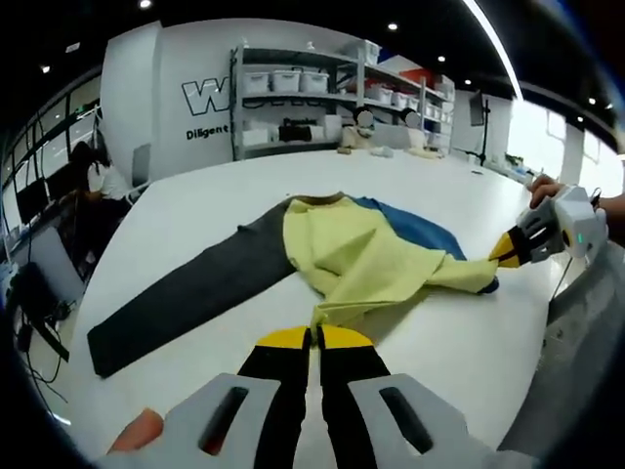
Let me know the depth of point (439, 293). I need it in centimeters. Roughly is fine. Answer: Approximately 23 cm
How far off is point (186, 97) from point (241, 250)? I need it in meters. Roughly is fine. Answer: Approximately 2.54 m
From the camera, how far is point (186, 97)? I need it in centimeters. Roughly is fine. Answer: Approximately 166 cm
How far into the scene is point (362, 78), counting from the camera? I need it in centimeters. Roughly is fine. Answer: Approximately 203 cm
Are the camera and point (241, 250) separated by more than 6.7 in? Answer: Yes
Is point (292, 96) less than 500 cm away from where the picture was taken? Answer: Yes
